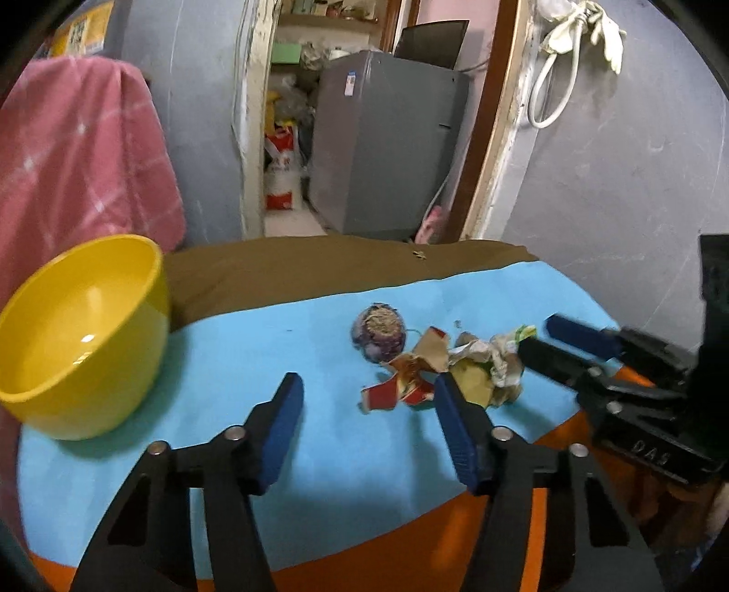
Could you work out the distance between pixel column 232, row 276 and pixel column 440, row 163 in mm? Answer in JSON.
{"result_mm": 1110}
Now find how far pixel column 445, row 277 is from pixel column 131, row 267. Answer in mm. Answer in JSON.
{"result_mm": 230}
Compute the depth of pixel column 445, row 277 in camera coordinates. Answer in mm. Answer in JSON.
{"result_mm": 218}
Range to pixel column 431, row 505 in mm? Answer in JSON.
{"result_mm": 96}
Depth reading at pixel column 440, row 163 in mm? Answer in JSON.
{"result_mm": 1037}
